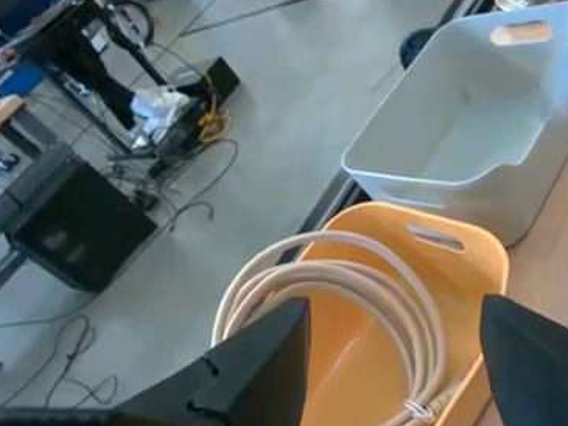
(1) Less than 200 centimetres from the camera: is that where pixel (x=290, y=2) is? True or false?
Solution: False.
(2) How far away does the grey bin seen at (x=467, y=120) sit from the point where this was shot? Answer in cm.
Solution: 47.5 centimetres.
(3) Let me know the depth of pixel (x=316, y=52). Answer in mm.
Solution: 3243 millimetres.
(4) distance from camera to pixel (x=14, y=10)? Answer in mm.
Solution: 2924 millimetres.
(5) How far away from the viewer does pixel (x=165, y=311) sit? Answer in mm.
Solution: 2225 millimetres.
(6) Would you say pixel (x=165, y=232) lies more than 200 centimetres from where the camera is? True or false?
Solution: True.
